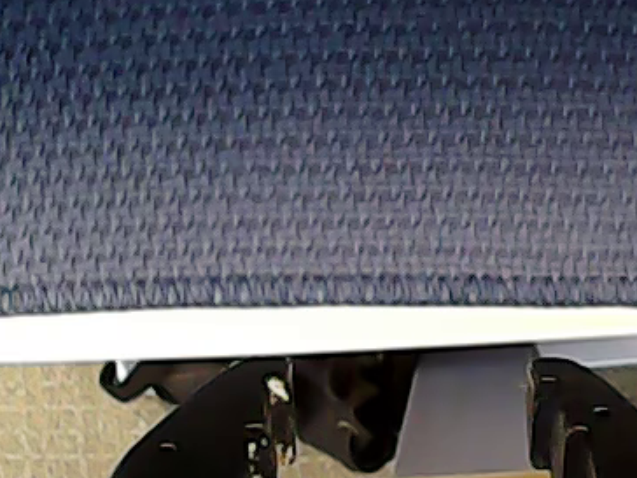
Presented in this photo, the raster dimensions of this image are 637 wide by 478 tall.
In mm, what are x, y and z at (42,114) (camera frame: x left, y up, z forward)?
(84, 38, 351)

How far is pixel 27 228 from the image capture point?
1.173 feet

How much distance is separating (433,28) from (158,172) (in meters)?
0.093

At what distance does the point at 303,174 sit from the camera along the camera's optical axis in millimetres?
345

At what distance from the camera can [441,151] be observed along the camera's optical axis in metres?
0.340

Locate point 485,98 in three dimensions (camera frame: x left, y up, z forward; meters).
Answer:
(-0.049, 0.041, 0.336)

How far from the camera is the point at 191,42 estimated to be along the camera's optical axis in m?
0.342

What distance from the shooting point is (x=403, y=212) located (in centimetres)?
34.4

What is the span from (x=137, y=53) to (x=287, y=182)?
2.34 inches

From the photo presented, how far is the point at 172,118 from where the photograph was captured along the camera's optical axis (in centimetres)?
34.7

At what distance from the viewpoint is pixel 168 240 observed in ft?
1.158

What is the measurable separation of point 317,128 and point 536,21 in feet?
0.236

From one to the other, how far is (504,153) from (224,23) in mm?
92

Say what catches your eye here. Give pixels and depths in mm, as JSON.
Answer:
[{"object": "carpet", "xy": [350, 139], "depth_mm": 342}]

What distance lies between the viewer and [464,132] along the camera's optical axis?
1.110ft
